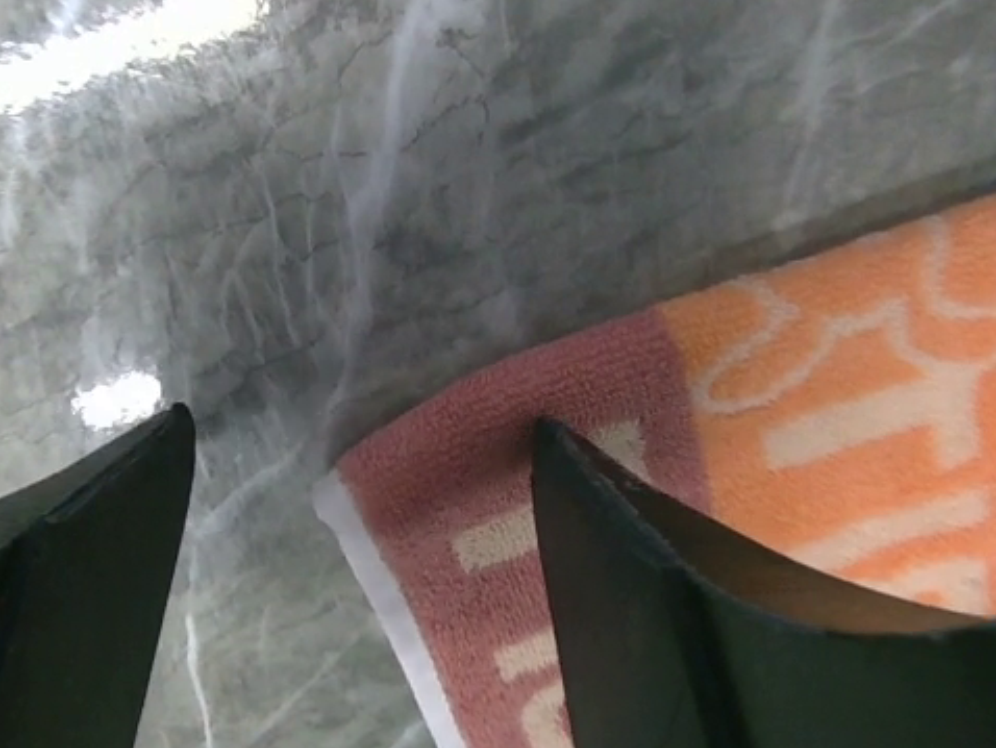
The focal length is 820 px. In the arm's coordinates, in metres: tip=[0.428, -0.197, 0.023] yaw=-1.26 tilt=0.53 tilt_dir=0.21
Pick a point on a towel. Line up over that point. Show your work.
Towel: at (851, 403)
Going straight down, the gripper lands at: (360, 412)
Gap right in the picture ≈ 0.091 m
Gap up in the picture ≈ 0.005 m
Picture right, in the arm's axes = (cos(yaw), sin(yaw)) = (cos(-1.26), sin(-1.26)) = (0.306, -0.952)
Picture up, in the arm's axes = (-sin(yaw), cos(yaw)) = (0.952, 0.306)
Move = gap right × picture right + gap up × picture up = 0.091 × (0.306, -0.952) + 0.005 × (0.952, 0.306) = (0.033, -0.085) m
New position = tip + move = (0.428, -0.197) + (0.033, -0.085) = (0.461, -0.282) m
Distance to move = √(0.033² + (-0.085)²) = 0.091 m
Lined up to begin with (within 0.02 m)? 0.091 ≥ 0.02, so no
